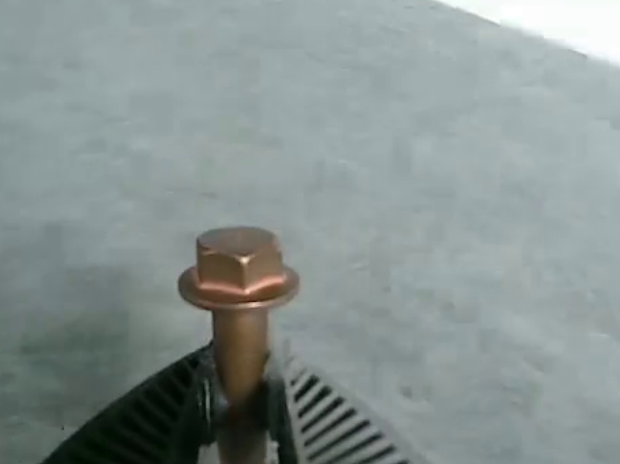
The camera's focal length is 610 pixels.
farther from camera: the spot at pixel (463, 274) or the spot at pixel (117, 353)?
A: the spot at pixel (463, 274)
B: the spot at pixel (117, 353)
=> A
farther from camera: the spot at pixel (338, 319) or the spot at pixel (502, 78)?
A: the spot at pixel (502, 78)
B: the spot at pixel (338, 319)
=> A
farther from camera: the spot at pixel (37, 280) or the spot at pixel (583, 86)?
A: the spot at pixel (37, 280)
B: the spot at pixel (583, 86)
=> B
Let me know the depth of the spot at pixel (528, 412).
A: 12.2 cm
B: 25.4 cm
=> B
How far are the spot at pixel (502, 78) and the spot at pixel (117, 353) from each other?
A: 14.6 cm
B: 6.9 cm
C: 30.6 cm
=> C
